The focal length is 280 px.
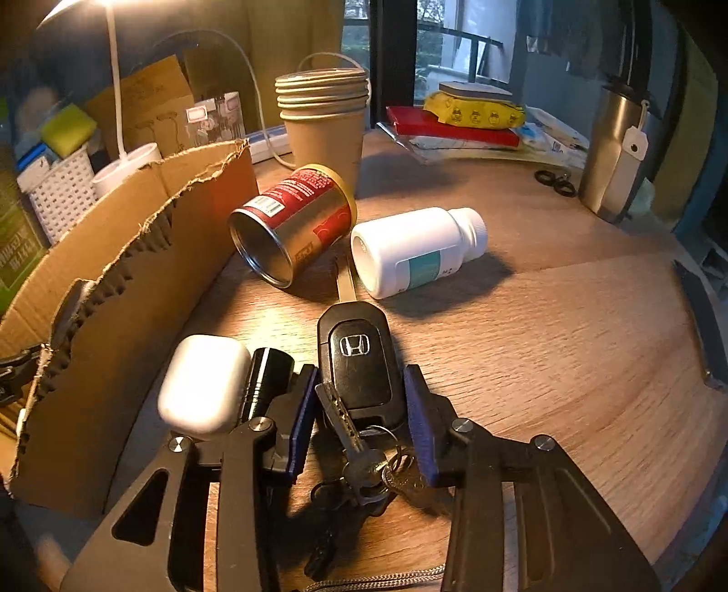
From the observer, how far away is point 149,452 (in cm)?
9.7

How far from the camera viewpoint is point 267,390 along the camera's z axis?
0.107m

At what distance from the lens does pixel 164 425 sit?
10.8cm

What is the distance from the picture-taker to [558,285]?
0.165 meters

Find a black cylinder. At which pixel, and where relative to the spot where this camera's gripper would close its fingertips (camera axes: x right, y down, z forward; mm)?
(266, 383), offset (-40, -1, -21)

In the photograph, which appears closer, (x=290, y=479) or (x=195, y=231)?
(x=290, y=479)

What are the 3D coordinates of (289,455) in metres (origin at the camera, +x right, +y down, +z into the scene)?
(-0.019, 0.043, 0.067)

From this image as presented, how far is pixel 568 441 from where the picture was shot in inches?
3.84

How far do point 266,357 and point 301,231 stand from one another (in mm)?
67

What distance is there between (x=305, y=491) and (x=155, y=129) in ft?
1.241

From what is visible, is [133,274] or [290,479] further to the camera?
[133,274]

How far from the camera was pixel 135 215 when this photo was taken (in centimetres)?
18.5

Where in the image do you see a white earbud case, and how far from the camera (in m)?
(203, 383), 0.105 m

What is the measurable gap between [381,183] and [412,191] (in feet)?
0.104

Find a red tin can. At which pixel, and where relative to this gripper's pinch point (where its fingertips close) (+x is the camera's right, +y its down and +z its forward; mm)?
[291,223], offset (-36, -74, 9)

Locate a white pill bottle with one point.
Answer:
(417, 251)

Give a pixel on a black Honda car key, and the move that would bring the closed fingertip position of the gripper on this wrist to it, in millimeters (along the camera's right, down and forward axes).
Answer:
[357,364], offset (-2, -8, -13)

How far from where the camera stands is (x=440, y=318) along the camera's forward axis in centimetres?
15.2

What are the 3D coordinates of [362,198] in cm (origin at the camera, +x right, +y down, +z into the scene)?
(0.3, -8.7, 23.7)

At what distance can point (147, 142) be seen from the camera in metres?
0.230

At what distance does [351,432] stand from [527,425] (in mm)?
85
